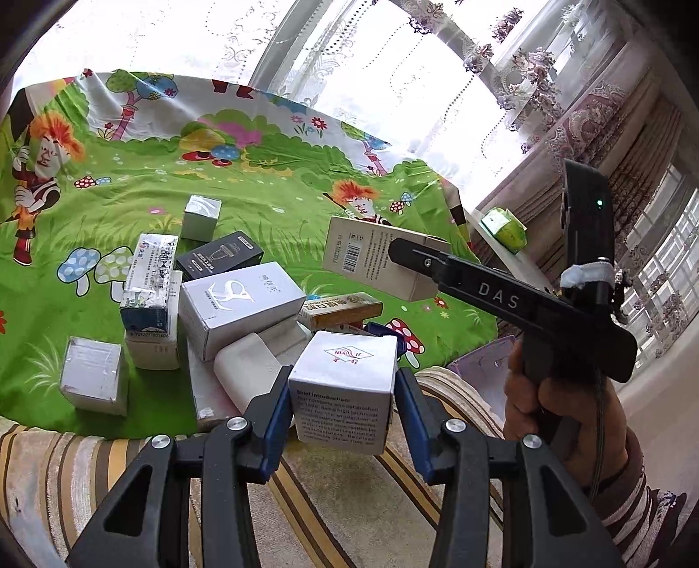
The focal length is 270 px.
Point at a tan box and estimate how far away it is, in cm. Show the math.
Pixel: (355, 245)
Endpoints: (376, 288), (392, 227)
Apparent size = sqrt((392 - 376)^2 + (288 - 227)^2) = 63 px
Physical size: about 4.8 cm
Distance from the camera = focal length * physical size / apparent size = 270 * 4.8 / 63 = 20.6 cm
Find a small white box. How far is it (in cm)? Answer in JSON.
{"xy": [340, 379], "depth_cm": 9.9}
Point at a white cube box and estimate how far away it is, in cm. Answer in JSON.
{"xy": [200, 217], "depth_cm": 24.9}
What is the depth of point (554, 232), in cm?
101.9
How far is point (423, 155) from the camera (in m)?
0.758
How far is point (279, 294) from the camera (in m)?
0.186
